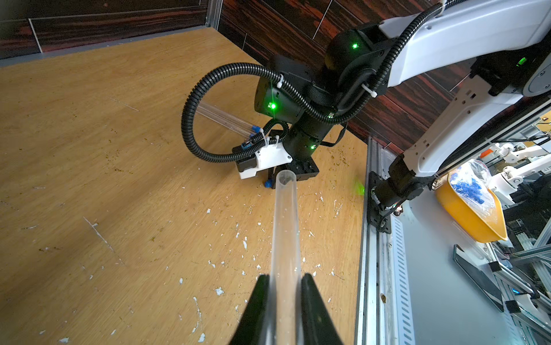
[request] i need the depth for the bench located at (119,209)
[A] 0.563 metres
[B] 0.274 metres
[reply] B
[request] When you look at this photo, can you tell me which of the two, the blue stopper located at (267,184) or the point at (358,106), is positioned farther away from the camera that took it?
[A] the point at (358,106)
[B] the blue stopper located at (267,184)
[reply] B
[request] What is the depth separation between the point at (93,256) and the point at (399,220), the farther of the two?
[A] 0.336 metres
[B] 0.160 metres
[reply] A
